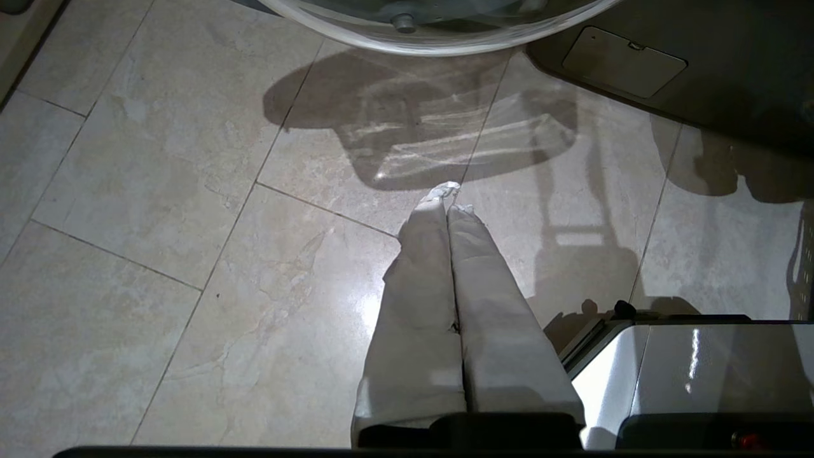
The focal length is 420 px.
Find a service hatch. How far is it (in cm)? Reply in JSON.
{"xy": [624, 61], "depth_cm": 65.2}
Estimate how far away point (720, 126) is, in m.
0.713
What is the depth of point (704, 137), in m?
0.739
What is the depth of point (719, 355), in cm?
43.1
